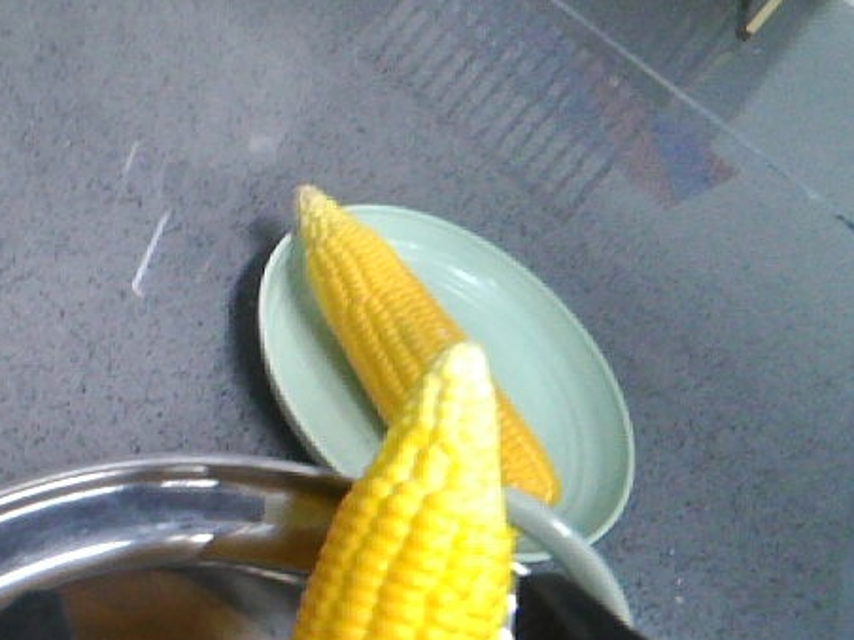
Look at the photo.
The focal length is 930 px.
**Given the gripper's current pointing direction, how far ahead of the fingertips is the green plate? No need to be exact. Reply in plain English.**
The green plate lies ahead of the gripper tips, along the gripper axis, by 0.34 meters.

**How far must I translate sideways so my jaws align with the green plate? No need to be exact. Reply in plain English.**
The side-to-side move that centers the gripper on the green plate is 0.14 meters right.

